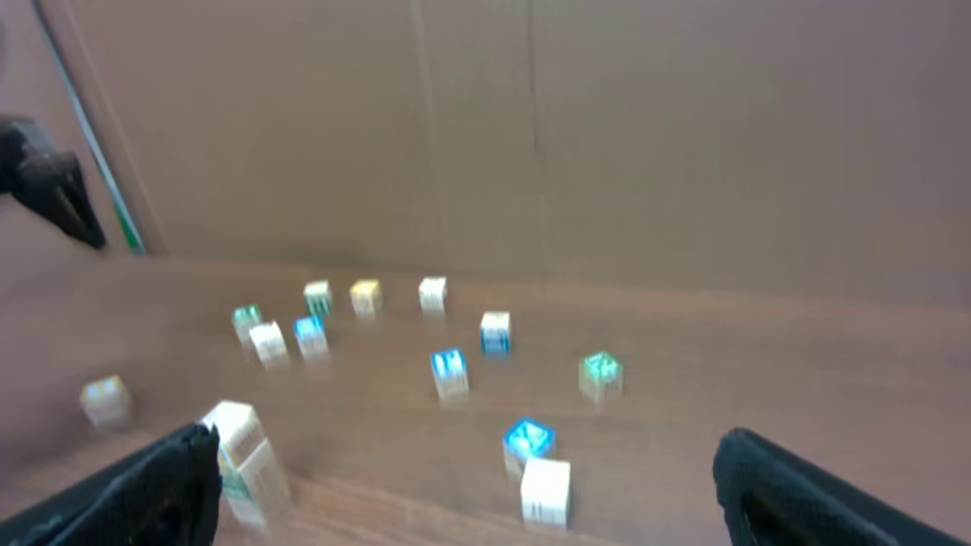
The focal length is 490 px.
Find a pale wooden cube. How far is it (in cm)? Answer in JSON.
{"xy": [543, 487], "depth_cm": 33.0}
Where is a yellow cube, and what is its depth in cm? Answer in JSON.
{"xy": [366, 290], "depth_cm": 62.8}
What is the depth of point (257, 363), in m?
0.558
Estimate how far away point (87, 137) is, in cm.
90.6
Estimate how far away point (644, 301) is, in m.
0.595
